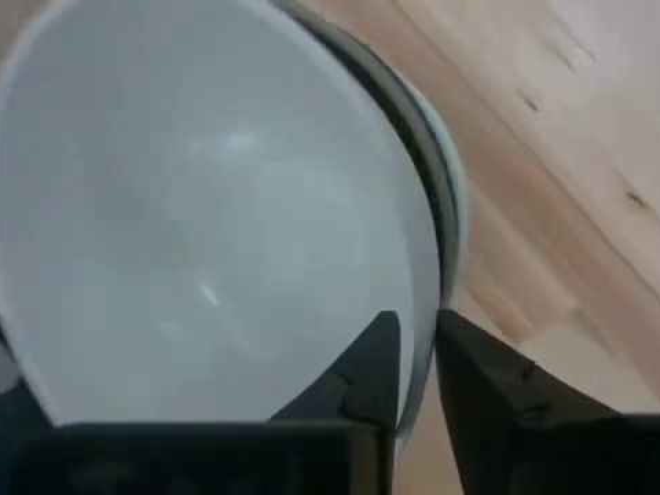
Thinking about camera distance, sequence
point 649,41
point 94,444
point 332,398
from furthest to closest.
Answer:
point 649,41 → point 332,398 → point 94,444

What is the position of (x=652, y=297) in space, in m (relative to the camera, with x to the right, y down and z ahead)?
(0.174, 0.027, 0.224)

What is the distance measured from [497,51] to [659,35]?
0.077 m

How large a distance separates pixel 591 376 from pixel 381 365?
0.736 feet

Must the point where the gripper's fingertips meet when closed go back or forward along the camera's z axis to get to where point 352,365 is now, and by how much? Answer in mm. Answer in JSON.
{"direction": "back", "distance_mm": 32}

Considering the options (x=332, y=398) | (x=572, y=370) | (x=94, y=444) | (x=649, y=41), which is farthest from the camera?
(x=572, y=370)

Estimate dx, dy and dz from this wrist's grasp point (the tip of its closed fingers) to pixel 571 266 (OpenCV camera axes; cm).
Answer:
(11.3, -0.9, 12.8)

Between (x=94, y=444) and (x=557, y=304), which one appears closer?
(x=94, y=444)

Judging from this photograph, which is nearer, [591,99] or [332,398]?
[332,398]

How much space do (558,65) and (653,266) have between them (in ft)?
0.386

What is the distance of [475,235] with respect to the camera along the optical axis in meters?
0.252

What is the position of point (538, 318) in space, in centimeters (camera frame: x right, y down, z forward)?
(12.0, 4.1, 24.7)

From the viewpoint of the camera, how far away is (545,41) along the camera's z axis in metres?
0.223

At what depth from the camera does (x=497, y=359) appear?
0.075m

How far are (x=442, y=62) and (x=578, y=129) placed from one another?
8.2 cm

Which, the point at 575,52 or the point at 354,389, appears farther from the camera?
the point at 575,52

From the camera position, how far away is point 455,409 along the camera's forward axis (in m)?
0.086

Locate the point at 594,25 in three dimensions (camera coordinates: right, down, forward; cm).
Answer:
(13.4, -11.3, 21.3)

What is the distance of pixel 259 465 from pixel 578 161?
0.243 meters

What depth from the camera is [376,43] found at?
0.830 ft

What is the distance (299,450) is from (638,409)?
0.909ft

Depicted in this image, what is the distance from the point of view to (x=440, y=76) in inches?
9.59

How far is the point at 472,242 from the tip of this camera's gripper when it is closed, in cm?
16.0

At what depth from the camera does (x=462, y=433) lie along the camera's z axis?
8.2cm

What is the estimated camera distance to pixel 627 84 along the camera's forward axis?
0.697 ft

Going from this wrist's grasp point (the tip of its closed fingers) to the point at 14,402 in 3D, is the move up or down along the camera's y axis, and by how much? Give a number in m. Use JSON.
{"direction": "down", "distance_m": 0.111}

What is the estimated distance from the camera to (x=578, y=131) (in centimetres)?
22.4
